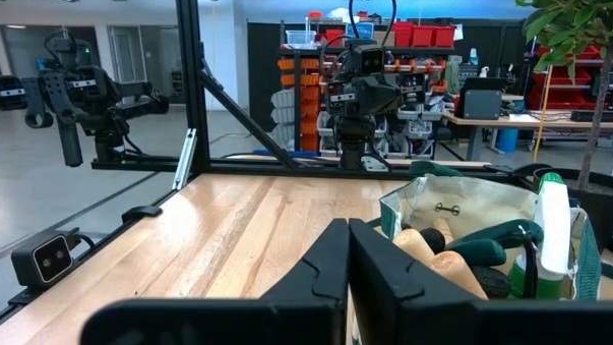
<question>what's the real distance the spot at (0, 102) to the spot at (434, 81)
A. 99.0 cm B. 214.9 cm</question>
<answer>B</answer>
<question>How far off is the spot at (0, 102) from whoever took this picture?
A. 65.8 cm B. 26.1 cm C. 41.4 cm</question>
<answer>A</answer>
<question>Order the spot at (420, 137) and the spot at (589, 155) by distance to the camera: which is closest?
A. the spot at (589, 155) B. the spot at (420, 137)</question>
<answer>A</answer>
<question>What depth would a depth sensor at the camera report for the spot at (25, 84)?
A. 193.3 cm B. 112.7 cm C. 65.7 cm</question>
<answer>C</answer>
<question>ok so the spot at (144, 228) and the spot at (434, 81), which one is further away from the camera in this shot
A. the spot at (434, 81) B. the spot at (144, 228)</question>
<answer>A</answer>
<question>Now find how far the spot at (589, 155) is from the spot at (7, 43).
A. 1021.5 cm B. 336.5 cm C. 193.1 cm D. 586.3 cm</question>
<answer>D</answer>
